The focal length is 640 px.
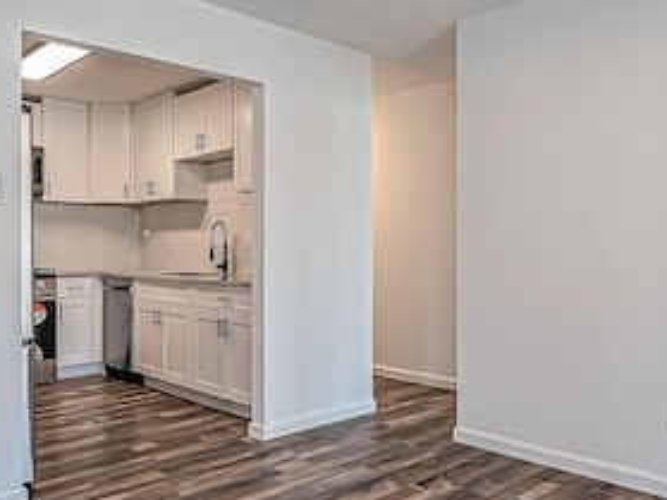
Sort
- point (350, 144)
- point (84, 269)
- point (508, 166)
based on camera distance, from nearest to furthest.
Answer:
point (508, 166) → point (350, 144) → point (84, 269)

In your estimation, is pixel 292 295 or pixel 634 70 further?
pixel 292 295

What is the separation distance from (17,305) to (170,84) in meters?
3.04

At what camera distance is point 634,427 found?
3.07 m

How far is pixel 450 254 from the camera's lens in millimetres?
5337

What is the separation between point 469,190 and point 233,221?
8.32ft

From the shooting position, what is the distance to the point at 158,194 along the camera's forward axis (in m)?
6.04

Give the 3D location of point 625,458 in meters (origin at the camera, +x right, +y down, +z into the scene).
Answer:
(1.48, 1.04, 3.10)

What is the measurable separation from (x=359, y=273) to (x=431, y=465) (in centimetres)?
156

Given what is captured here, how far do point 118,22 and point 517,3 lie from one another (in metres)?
2.16

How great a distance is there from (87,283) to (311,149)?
9.78 ft

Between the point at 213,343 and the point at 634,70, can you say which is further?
the point at 213,343

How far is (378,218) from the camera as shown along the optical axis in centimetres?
595

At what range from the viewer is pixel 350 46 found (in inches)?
175

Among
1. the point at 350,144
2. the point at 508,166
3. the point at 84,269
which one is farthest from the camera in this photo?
the point at 84,269

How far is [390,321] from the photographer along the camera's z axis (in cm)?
583

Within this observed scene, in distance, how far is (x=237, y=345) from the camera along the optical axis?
14.7 ft

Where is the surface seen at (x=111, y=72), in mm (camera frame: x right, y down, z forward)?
(-1729, -1405, 5205)

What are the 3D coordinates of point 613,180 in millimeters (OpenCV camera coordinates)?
(1440, -357, 3142)

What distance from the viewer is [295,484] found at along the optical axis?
325cm

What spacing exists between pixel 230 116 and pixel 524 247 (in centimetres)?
268

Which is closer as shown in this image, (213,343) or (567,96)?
(567,96)

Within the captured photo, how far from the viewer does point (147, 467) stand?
355 cm
